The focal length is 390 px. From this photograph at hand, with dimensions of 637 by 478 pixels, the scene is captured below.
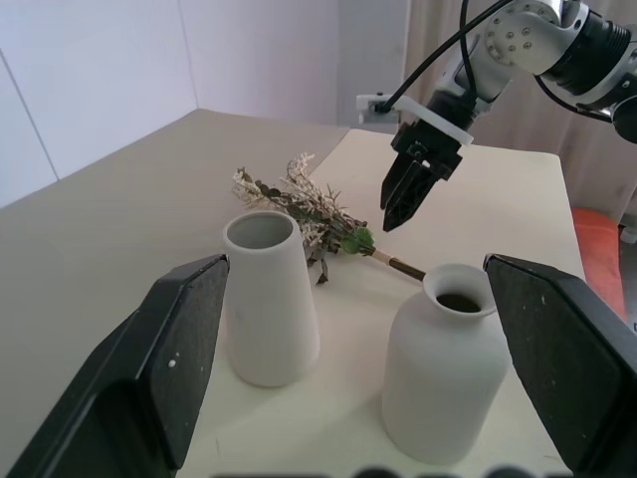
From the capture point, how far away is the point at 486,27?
331 millimetres

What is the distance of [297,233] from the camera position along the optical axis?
0.956 ft

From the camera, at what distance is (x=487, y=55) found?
34.1 cm

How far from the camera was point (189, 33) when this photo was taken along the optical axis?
2.893ft

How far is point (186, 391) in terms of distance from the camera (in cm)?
7.2

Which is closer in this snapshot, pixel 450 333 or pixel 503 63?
pixel 450 333

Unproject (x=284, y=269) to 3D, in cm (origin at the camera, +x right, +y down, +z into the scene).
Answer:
(-2.5, 2.1, 29.1)

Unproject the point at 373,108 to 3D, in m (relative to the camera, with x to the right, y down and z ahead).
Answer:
(0.055, -0.132, 0.385)

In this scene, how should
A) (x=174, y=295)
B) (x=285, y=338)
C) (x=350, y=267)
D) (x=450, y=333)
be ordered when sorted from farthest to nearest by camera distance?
(x=350, y=267)
(x=285, y=338)
(x=450, y=333)
(x=174, y=295)

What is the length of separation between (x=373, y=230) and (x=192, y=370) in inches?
17.61

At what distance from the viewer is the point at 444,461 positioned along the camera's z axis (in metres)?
0.275

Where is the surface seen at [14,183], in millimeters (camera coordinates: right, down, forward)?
(-488, -93, 617)

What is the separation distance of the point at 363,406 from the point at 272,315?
107 millimetres

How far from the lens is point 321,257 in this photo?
1.517ft

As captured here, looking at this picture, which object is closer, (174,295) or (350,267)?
(174,295)

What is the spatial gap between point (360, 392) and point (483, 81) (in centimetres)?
29.7

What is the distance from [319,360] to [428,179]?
20.3cm

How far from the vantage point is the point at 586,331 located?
65mm

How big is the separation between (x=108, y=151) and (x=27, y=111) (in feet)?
0.533

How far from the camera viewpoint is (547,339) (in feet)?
0.248

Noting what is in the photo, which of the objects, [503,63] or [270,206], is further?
[270,206]

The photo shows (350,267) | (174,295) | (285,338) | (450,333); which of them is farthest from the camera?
(350,267)

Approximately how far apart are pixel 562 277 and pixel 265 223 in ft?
0.810
